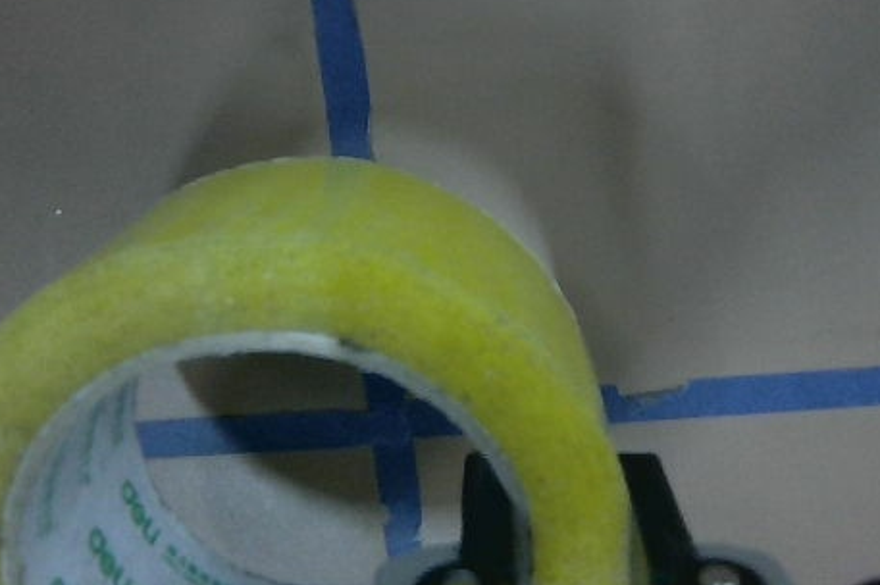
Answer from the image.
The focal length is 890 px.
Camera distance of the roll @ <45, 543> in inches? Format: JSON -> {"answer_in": 6}
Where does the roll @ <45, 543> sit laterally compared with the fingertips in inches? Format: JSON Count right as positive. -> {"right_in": -4}
